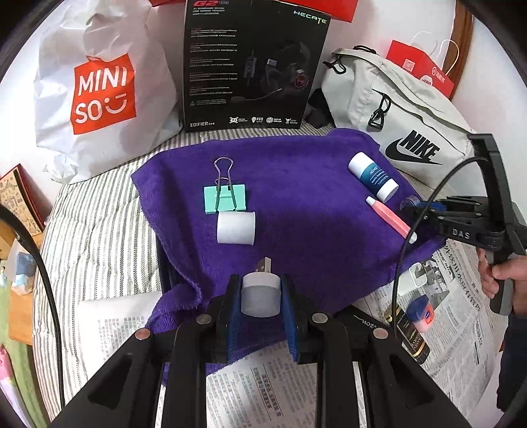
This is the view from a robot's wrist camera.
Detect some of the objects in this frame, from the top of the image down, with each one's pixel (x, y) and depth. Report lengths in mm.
1. white cylinder: [376, 179], 237 mm
2. mint green binder clip: [218, 198], 196 mm
3. pink pen: [384, 212], 225 mm
4. purple towel: [316, 225], 210 mm
5. white cylinder: [233, 227], 165 mm
6. white cylinder: [261, 291], 106 mm

